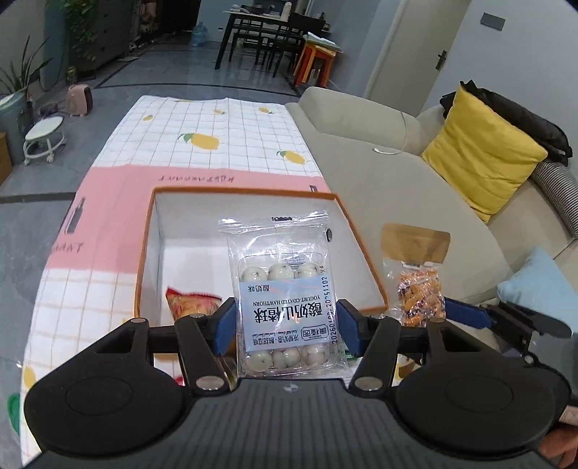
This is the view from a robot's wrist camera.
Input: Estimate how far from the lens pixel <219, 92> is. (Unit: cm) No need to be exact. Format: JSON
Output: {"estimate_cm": 201}
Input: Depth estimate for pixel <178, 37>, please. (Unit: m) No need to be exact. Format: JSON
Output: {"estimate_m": 3.64}
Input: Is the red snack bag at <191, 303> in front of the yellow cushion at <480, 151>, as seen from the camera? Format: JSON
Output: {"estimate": true}
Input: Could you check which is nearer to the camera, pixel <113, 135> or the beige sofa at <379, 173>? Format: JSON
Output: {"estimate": "pixel <113, 135>"}
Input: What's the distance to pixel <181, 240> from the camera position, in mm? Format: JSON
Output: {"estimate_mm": 420}
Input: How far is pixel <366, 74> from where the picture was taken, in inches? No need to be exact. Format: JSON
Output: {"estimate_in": 82}
